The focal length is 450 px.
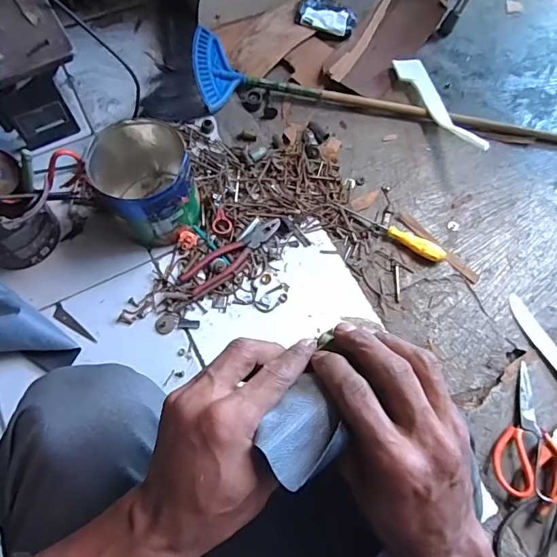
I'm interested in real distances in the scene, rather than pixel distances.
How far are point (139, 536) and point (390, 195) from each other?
721mm

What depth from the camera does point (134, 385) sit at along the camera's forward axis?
370 millimetres

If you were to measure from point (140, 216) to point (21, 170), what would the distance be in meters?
0.183

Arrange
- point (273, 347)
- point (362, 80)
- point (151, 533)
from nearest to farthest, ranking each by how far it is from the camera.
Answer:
point (151, 533) → point (273, 347) → point (362, 80)

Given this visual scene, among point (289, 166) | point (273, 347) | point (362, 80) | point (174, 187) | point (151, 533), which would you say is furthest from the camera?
point (362, 80)

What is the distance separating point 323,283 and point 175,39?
1.944 feet

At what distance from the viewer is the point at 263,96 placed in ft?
2.985

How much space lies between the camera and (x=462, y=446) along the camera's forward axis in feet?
0.857

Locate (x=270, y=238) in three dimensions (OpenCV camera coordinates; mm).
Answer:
(-14, -70, 776)

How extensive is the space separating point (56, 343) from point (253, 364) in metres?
0.513

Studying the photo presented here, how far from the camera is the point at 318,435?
0.266 m

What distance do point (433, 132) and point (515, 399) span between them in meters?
0.521

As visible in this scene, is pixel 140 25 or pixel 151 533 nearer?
pixel 151 533

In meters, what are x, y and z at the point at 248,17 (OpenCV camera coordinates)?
(-0.067, -0.575, 0.981)

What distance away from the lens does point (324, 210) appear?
813mm

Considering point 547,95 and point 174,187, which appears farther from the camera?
point 547,95

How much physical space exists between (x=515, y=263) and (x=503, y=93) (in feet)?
1.267

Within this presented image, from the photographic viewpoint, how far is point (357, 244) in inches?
31.64

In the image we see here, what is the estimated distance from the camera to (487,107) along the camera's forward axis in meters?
0.914

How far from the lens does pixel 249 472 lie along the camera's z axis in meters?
0.257

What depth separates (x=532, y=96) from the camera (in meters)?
0.927

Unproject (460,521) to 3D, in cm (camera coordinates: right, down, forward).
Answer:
(10.9, 14.6, 26.8)
